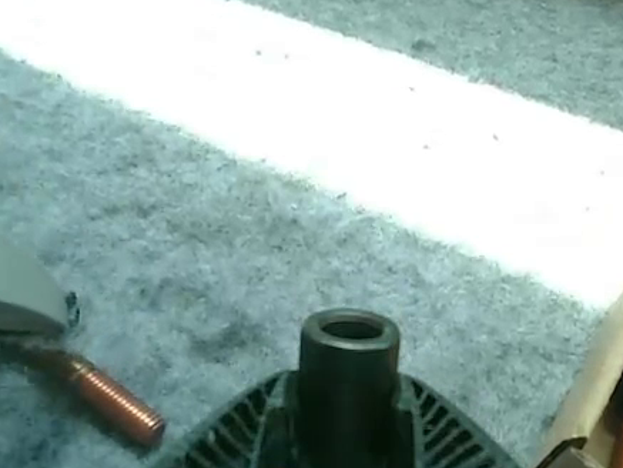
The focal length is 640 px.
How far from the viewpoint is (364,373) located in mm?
115

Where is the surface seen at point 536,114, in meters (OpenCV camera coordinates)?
(0.097, -0.052, 0.274)

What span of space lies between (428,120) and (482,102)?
0.028 metres

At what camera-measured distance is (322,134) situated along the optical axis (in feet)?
0.872

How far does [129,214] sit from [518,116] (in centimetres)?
16.4

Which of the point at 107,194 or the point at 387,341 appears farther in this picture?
the point at 107,194

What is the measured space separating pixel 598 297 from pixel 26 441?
0.619 feet

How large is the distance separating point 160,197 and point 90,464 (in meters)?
0.099

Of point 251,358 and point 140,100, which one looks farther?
point 140,100

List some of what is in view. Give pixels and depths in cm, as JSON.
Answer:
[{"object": "bolt", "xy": [113, 404], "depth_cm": 19.1}, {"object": "black sleeve", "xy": [347, 354], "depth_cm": 11.4}]

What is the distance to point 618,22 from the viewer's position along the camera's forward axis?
0.314 metres

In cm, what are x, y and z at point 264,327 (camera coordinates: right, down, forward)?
(-1.5, 3.1, 21.3)

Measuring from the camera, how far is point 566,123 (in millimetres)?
271

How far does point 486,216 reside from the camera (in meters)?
0.240

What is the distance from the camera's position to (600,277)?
0.732 ft

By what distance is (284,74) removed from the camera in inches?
11.35

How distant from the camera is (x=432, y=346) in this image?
0.207 m

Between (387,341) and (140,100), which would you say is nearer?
(387,341)
